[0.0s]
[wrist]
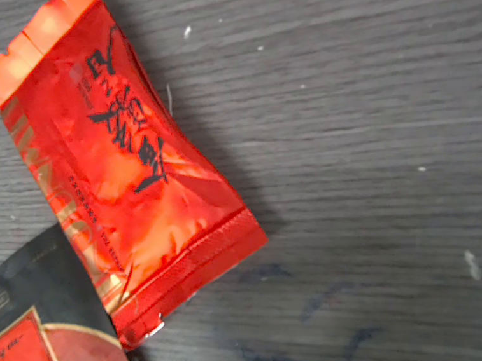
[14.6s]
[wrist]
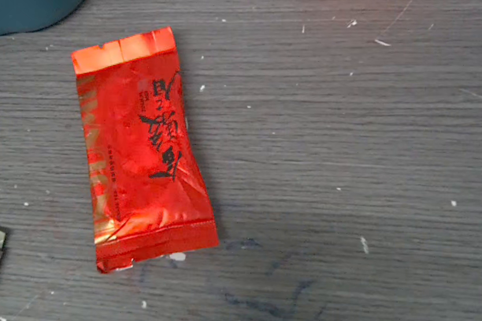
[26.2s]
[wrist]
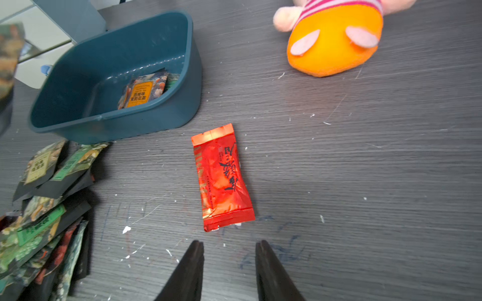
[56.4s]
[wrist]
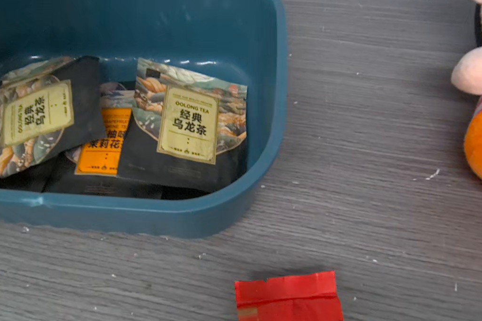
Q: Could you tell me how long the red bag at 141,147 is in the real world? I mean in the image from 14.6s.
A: It measures roughly 10.1 centimetres.
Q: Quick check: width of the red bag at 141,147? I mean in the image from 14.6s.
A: My estimate is 4.8 centimetres.
